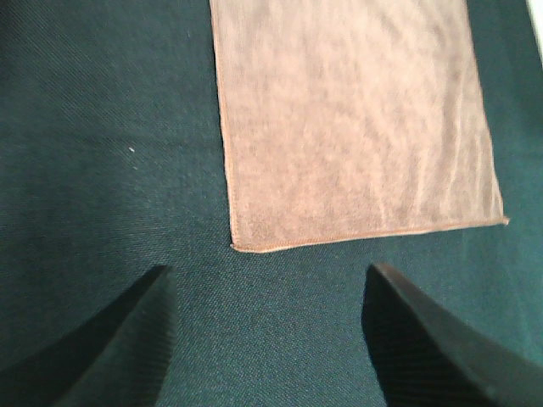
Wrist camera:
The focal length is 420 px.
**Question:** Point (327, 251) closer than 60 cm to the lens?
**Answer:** yes

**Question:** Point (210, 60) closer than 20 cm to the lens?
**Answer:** no

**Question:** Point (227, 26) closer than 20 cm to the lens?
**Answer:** no

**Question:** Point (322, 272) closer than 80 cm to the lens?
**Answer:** yes

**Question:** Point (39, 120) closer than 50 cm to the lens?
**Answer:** yes

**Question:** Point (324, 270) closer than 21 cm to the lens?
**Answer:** no

